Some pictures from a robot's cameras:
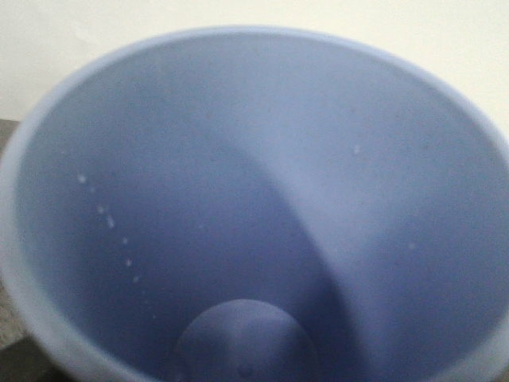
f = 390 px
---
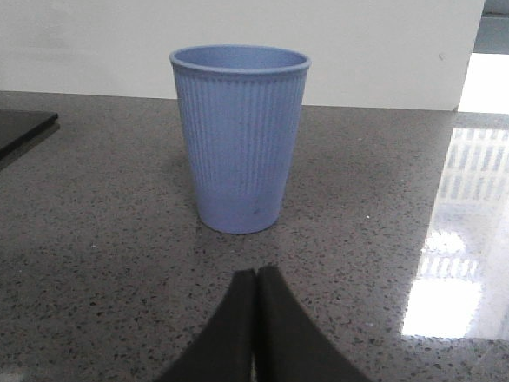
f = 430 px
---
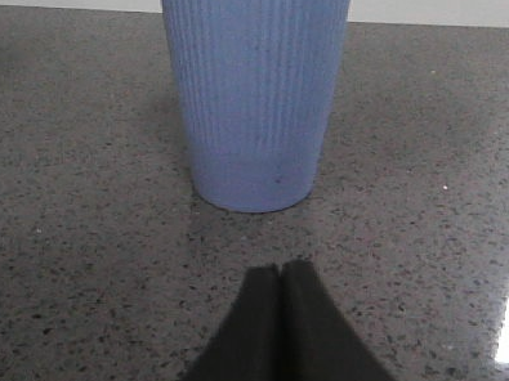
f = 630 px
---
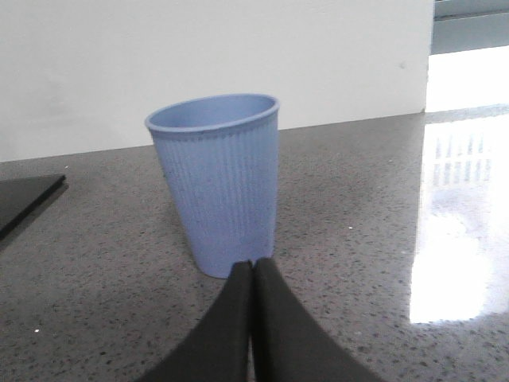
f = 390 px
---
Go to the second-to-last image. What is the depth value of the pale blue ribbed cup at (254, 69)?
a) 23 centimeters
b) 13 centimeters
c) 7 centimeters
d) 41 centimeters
a
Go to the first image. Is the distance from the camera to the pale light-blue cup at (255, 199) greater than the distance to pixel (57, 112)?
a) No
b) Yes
b
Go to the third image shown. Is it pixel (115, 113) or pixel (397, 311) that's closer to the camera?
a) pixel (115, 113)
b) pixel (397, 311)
b
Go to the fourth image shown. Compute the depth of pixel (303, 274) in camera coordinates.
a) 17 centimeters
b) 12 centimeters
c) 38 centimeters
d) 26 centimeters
d
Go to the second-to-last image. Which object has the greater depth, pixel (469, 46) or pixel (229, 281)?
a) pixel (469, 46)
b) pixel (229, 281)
a
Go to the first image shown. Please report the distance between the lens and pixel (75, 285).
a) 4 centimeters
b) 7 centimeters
b
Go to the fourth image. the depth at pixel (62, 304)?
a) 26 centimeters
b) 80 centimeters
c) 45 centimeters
a
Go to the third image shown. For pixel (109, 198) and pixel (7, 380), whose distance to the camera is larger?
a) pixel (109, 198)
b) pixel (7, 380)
a
